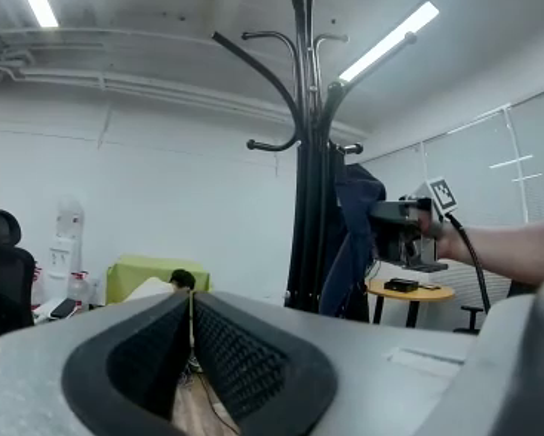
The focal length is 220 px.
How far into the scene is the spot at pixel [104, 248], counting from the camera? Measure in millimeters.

I'd say 2207 mm.

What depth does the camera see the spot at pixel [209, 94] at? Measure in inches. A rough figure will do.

About 96 in from the camera.

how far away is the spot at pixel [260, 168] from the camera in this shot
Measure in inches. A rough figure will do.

129 in.

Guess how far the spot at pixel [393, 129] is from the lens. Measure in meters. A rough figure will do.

It's 3.27 m away.

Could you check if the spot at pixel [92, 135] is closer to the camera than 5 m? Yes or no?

Yes.

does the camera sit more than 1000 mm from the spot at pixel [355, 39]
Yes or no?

Yes.

